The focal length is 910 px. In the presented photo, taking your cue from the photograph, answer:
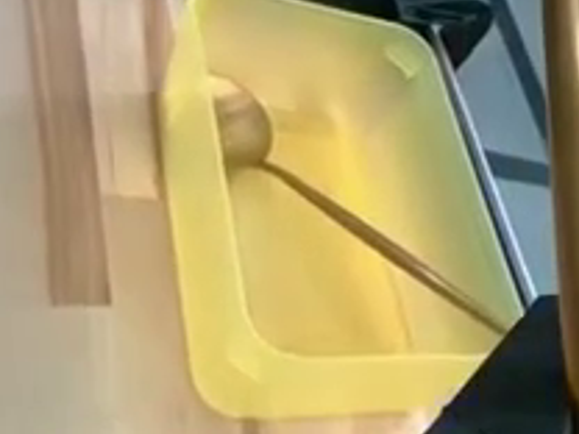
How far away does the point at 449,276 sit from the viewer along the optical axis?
16.01 inches

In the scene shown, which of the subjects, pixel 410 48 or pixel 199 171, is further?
pixel 410 48

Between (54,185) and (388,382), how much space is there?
0.520 feet

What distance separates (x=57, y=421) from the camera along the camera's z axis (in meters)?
0.347

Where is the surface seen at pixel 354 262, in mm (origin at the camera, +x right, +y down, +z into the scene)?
(33, 22, 441)

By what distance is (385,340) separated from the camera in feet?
1.390

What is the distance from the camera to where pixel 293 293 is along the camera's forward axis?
0.418 metres

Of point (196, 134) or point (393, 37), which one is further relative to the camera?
point (393, 37)

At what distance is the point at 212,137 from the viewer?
1.192 feet

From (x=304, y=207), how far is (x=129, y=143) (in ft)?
0.274

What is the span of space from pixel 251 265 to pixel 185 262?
35 mm

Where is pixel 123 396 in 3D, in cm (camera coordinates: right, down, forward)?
(-5.8, 6.6, 36.3)

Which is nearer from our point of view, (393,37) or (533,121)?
(393,37)

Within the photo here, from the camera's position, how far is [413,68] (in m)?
0.464

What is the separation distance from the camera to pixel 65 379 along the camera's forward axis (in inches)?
14.07

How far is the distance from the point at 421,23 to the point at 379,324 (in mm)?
209

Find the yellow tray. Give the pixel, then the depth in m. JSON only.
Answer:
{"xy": [302, 223], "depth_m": 0.440}

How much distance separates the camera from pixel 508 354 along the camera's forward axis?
0.087 metres
